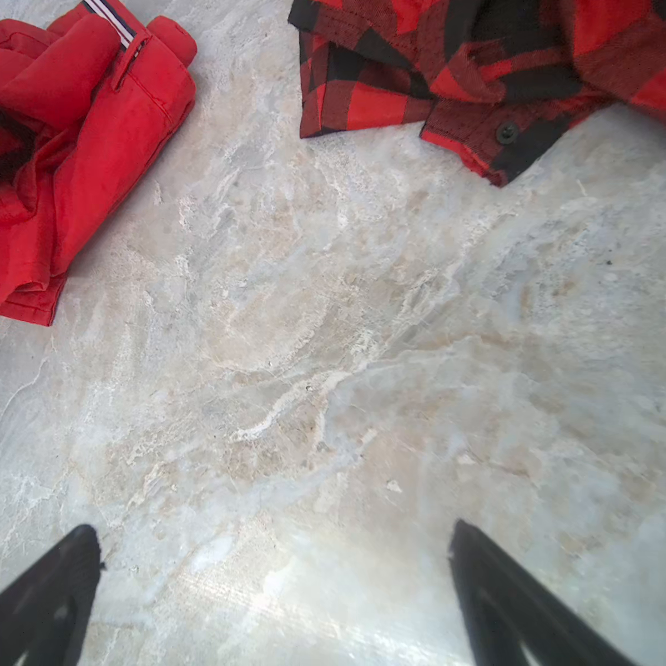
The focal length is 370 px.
the cloth located at [501, 70] L/R: Right
up/down move to align with the cloth located at [501, 70] (tool frame): 12 cm up
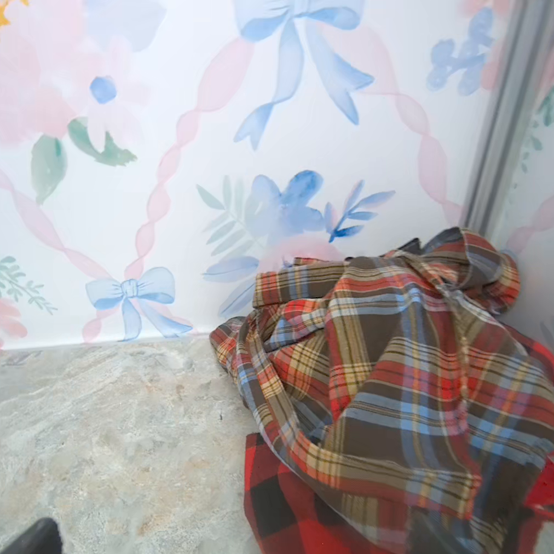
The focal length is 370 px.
the cloth located at [400, 398] L/R: Right
